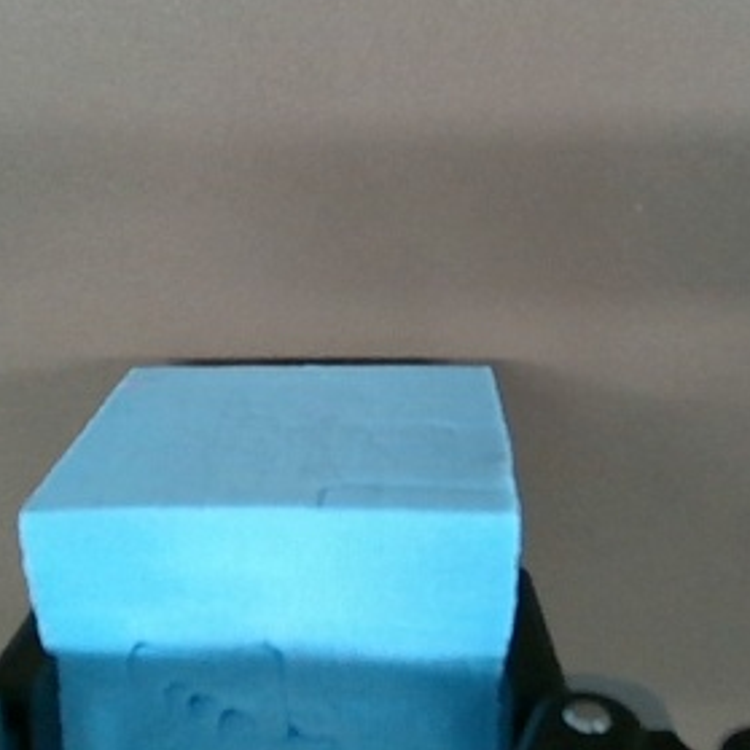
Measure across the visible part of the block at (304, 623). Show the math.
Actual span ≈ 5.7 cm
Edges: (41, 623), (509, 623)
Span in the image = 509 - 41 = 468 px
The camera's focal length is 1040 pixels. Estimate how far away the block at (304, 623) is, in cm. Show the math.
Depth = focal length × actual span / span in the image = 1040 × 5.7 / 468 = 12.7 cm
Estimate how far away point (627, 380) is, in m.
0.18
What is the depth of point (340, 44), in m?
0.17
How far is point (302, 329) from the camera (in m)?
0.18
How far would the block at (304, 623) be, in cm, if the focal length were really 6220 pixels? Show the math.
Depth = focal length × actual span / span in the image = 6220 × 5.7 / 468 = 75.8 cm
